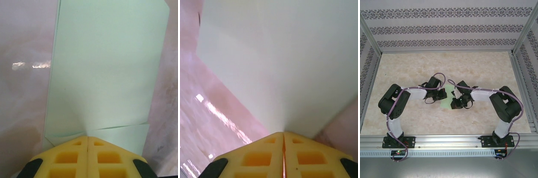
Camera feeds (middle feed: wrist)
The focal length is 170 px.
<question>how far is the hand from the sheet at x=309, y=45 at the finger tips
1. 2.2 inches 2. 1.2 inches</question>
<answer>1</answer>
